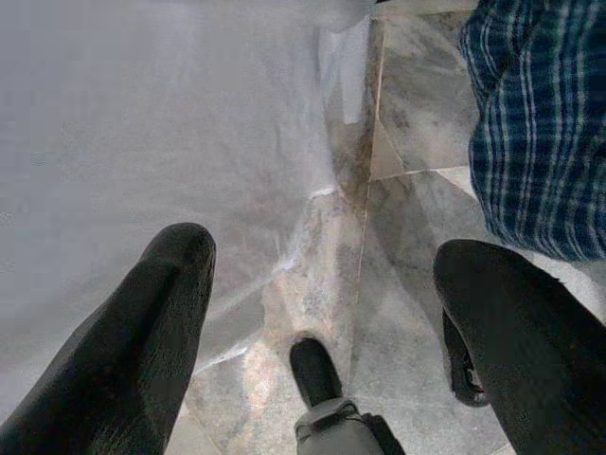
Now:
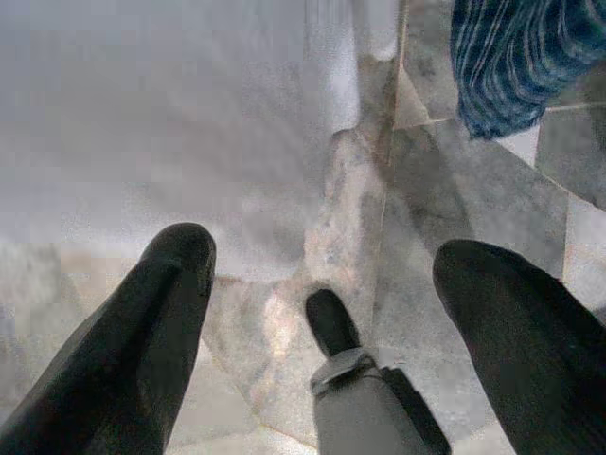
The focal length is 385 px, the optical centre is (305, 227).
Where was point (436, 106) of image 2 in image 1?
[411, 158]
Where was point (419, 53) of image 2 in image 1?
[394, 106]
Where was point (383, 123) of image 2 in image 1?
[359, 174]
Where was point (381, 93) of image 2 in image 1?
[357, 144]
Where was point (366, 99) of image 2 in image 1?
[343, 148]
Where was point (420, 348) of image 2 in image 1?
[397, 398]
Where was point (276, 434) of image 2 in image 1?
out of view
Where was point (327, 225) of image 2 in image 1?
[304, 276]
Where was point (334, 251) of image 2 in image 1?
[312, 302]
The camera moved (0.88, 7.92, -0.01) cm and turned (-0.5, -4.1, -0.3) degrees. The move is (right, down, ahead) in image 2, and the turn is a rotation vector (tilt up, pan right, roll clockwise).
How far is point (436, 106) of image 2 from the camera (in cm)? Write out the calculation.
Match in image 1: (411, 158)
Lens distortion: small
Corrected for the turn = (411, 158) rotated by (0.5, 4.1, 0.3) degrees = (442, 154)
Disparity in y = 154 - 106 = 48 px
Pixels from centre = 154 - 227 = -73 px
Depth = (focal length * move down - pixels from centre * move ahead) / disparity = (385 * 7.92 - (-73) * (-0.01)) / 48 = (3049.2 - 0.73) / 48 = 3048.47 / 48 = 63.5 cm
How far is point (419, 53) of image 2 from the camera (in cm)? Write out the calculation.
Match in image 1: (394, 106)
Lens distortion: small
Corrected for the turn = (394, 106) rotated by (0.5, 4.1, 0.3) degrees = (425, 100)
Disparity in y = 100 - 53 = 47 px
Pixels from centre = 100 - 227 = -127 px
Depth = (focal length * move down - pixels from centre * move ahead) / disparity = (385 * 7.92 - (-127) * (-0.01)) / 47 = (3049.2 - 1.27) / 47 = 3047.93 / 47 = 64.8 cm
